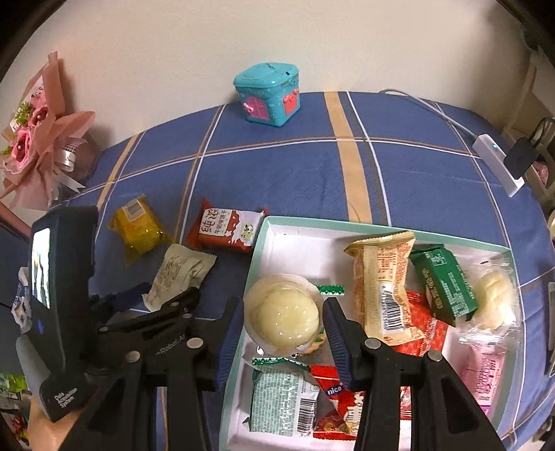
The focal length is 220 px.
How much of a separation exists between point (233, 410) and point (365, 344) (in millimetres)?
151

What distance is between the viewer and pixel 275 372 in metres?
0.138

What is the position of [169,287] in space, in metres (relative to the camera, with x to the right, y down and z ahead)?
(-0.111, 0.062, 0.196)

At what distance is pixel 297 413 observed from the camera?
0.117 metres

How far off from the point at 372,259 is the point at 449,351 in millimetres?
132

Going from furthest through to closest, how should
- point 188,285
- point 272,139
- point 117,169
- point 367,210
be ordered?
point 117,169 → point 272,139 → point 367,210 → point 188,285

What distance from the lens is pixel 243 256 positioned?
218mm

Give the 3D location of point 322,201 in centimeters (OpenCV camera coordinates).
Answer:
(4.9, -2.6, 23.2)

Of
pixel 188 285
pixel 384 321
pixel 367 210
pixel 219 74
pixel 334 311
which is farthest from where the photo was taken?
pixel 219 74

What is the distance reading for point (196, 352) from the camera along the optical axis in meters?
0.065

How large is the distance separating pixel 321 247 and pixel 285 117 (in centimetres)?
21.3

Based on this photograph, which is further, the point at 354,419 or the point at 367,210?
the point at 367,210

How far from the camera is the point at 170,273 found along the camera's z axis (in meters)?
0.203

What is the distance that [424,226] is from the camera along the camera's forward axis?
0.201 m

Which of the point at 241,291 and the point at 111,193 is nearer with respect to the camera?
the point at 241,291

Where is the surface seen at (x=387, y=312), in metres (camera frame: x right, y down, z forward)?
(0.079, 0.061, 0.132)

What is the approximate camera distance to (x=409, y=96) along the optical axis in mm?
315

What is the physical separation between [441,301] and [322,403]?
0.130 m

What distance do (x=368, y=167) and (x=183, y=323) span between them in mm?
252

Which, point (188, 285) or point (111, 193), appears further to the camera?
point (111, 193)

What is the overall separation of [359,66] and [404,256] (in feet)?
1.161

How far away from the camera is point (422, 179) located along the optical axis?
8.99 inches

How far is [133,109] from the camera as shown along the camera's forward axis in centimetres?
35.6
